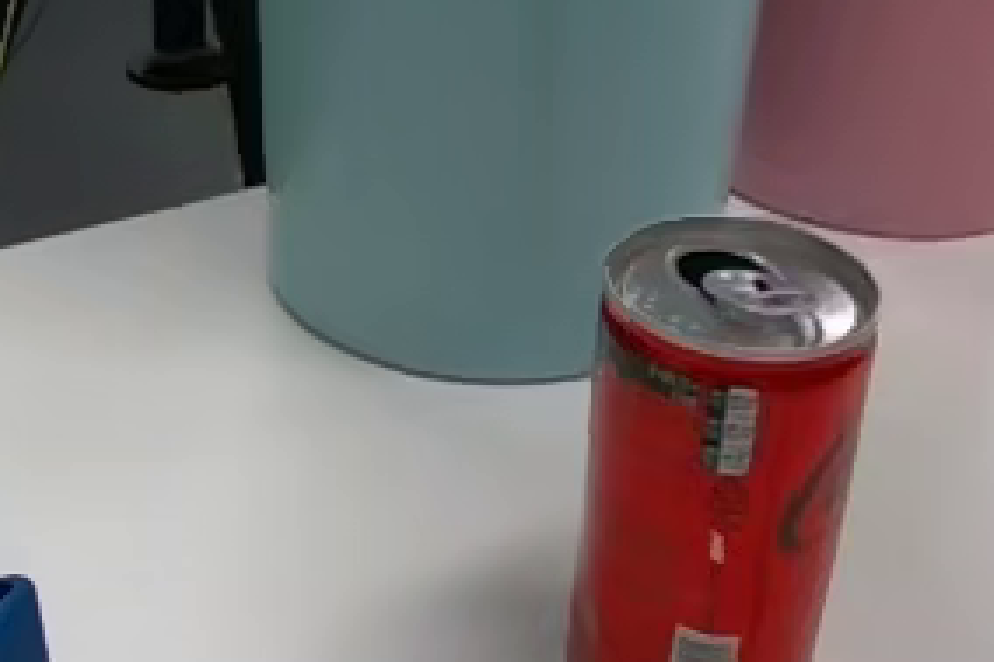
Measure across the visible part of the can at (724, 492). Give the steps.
Physical size ~ 4.9 cm
Edges: (590, 478), (844, 506)
Apparent size = sqrt((844 - 590)**2 + (506 - 478)**2) = 256 px
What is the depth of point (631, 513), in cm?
25.8
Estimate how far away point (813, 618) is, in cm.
27.5
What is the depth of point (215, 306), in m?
0.43
